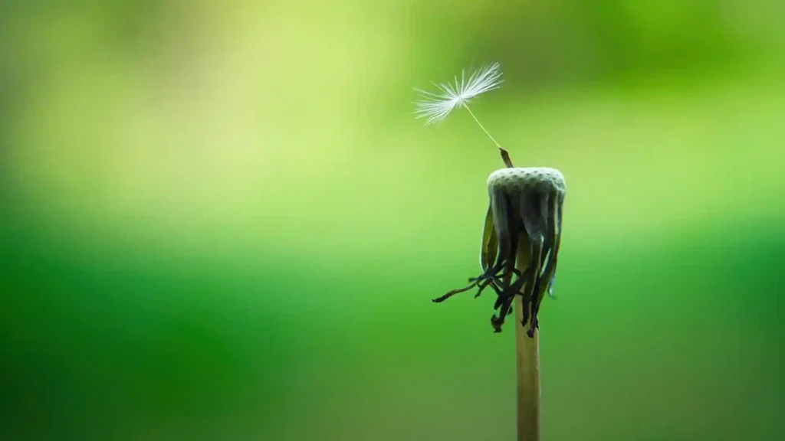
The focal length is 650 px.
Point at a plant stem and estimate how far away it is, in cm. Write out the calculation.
Position in the image: (527, 370)
Edge pixels: (522, 242), (530, 439)
Apparent span = sqrt((530 - 522)**2 + (439 - 242)**2) = 197 px
Actual span ~ 2.0 cm
Distance = focal length * actual span / apparent span = 650 * 2.0 / 197 = 6.6 cm
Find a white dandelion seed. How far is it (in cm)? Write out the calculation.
Position in the image: (458, 96)
Edge pixels: (416, 115), (500, 76)
Apparent span = sqrt((500 - 416)**2 + (115 - 76)**2) = 93 px
Actual span ~ 1.2 cm
Distance = focal length * actual span / apparent span = 650 * 1.2 / 93 = 8.4 cm
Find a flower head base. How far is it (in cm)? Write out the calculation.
Position in the image: (520, 241)
Edge pixels: (500, 331), (532, 168)
Apparent span = sqrt((532 - 500)**2 + (331 - 168)**2) = 166 px
Actual span ~ 1.6 cm
Distance = focal length * actual span / apparent span = 650 * 1.6 / 166 = 6.3 cm
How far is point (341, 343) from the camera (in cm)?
8.7
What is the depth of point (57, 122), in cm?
9.1
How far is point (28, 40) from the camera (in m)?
0.092
